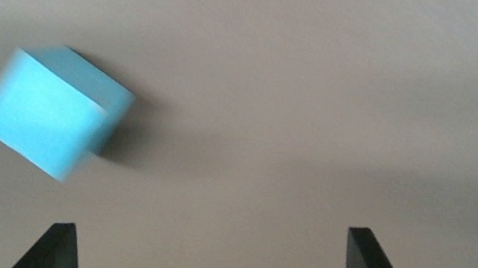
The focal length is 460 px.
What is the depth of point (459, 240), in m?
0.34
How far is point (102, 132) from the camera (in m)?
0.33
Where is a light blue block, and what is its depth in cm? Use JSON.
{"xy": [52, 108], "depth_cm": 28.4}
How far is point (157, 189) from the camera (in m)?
0.35
